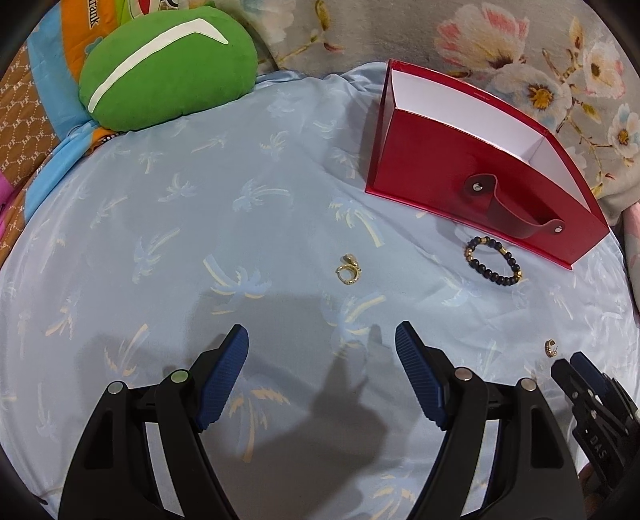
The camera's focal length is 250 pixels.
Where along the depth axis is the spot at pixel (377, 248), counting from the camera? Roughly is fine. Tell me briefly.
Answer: About 185 millimeters from the camera.
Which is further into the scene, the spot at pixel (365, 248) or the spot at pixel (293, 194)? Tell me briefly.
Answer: The spot at pixel (293, 194) is deeper.
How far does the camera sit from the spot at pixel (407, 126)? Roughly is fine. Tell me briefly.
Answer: Somewhere near 165 millimeters.
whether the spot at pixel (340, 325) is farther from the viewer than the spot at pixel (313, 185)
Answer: no
